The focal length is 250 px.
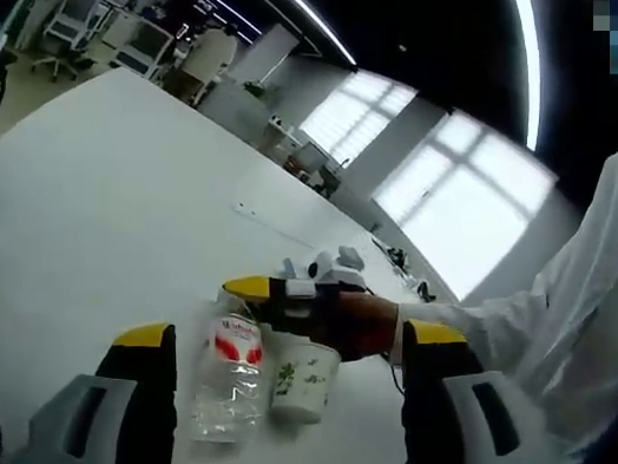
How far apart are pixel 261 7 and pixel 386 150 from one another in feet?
15.460

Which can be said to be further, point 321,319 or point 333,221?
point 333,221

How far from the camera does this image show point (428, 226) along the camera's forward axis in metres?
2.568

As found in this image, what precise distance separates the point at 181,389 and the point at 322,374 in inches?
5.56

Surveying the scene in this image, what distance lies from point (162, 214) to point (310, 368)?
0.285 m

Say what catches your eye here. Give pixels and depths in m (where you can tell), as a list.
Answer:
- white table (105, 208): 0.229 m
- clear plastic bottle (228, 385)
- white cup (301, 379): 0.220 m
- thin cable (248, 211)

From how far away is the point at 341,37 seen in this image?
3.487 metres

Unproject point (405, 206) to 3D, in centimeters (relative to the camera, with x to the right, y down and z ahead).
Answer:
(116.1, -29.8, 282.8)

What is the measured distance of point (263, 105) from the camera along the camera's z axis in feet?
5.136

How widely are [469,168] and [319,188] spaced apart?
1.999m

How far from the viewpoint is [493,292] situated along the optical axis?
1892 mm

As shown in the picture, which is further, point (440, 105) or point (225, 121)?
point (440, 105)

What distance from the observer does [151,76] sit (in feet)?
5.592

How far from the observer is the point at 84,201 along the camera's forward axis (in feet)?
0.666

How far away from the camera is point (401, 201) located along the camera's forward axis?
287.6 cm

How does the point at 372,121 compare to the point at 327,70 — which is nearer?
the point at 372,121

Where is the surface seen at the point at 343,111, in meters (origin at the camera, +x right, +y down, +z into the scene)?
(0.647, -2.108, 4.005)

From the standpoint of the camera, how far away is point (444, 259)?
92.33 inches
